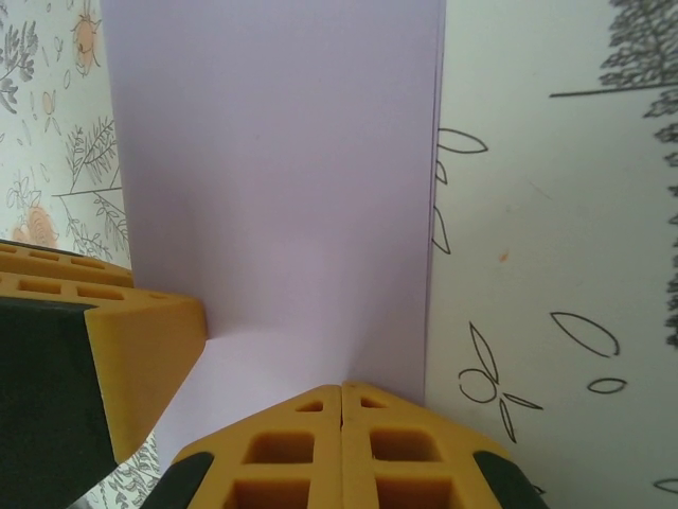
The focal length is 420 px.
Distance of the spot at [201, 179] from camera < 200 mm?
=> Yes
Range to the spot at [548, 151], in mm?
=> 60 mm
is the spot at [410, 434] nearer to camera compared to the spot at [220, 200]
=> Yes
What's the distance to the spot at [242, 100] from the camera position, in mm?
=> 98 mm
If I'm looking through this camera, how far away is the spot at [34, 127], in mm?
=> 191 mm
